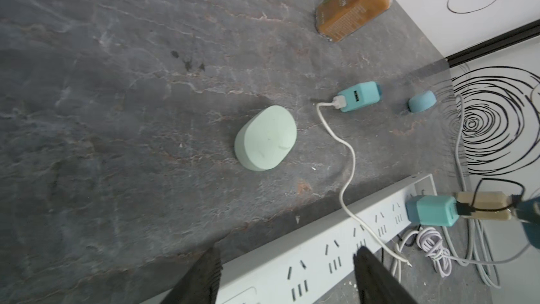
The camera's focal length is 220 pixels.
How should I move — left/right, up/down — so the gripper aims at the power strip at x=276, y=279 (inches)? 0.3 inches left, 2.6 inches down
How far past the fingertips, in the pointing direction, is the teal adapter at x=432, y=210 (inches)? 5.0 inches
How far ahead along the tool axis is the power strip at x=276, y=279 from the TCP (inches)? 1.1 inches
lateral offset of the teal adapter at x=432, y=210 from the gripper fingers (inches)? 6.9 inches right
